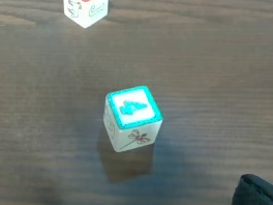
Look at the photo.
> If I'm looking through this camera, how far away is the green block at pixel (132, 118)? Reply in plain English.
Somewhere near 21.5 centimeters.
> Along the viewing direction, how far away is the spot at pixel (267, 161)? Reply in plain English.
Looks like 24.8 centimeters.
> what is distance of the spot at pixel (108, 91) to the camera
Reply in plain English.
It's 26.2 centimeters away.
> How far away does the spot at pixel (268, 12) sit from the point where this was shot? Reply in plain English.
The camera is 33.9 centimeters from the spot at pixel (268, 12).
